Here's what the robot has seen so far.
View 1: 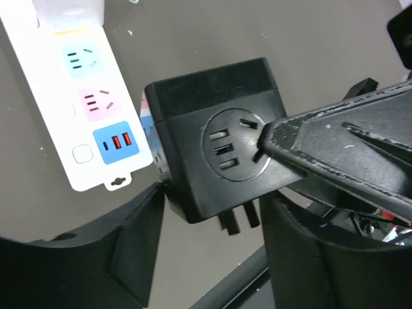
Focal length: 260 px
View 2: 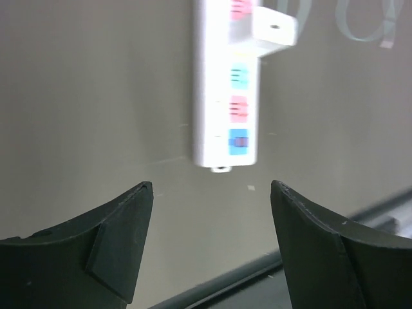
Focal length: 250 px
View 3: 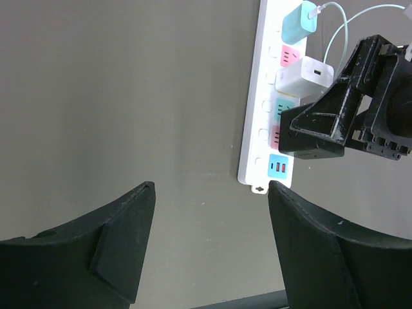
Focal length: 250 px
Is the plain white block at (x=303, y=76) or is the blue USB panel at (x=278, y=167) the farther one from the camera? The more distant is the blue USB panel.
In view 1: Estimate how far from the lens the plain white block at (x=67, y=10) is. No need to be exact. 209 mm from the camera.
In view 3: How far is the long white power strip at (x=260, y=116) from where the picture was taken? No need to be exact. Close to 361 mm.
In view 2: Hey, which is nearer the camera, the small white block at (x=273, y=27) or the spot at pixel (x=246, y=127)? The small white block at (x=273, y=27), by the look of it.
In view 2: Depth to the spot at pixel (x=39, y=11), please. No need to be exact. The depth is 239 mm.
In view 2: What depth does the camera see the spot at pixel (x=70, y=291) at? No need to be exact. 68 mm from the camera.
